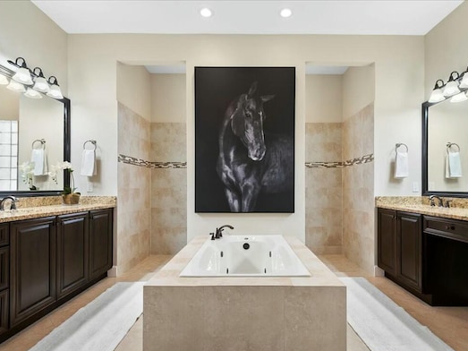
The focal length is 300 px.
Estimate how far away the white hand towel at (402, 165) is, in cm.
360.0
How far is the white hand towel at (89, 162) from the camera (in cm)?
355.1
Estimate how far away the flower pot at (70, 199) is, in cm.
337.5
